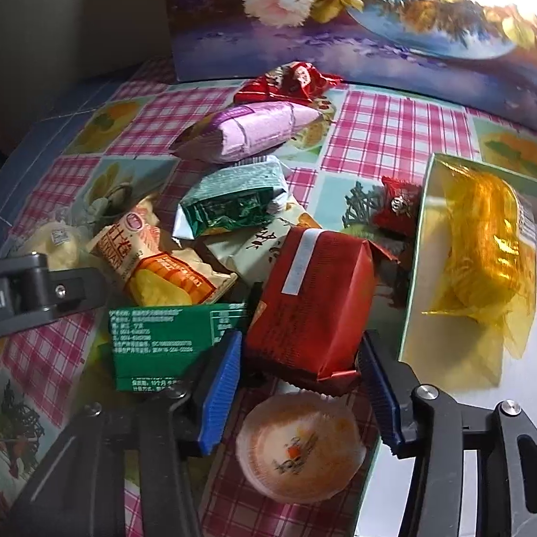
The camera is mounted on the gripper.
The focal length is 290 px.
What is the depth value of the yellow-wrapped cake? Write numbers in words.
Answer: one hundred eighteen millimetres
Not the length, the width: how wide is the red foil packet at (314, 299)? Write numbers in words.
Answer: forty-five millimetres
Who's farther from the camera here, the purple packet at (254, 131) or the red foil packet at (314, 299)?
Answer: the purple packet
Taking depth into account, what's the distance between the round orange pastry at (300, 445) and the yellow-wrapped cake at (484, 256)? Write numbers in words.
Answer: one hundred fifteen millimetres
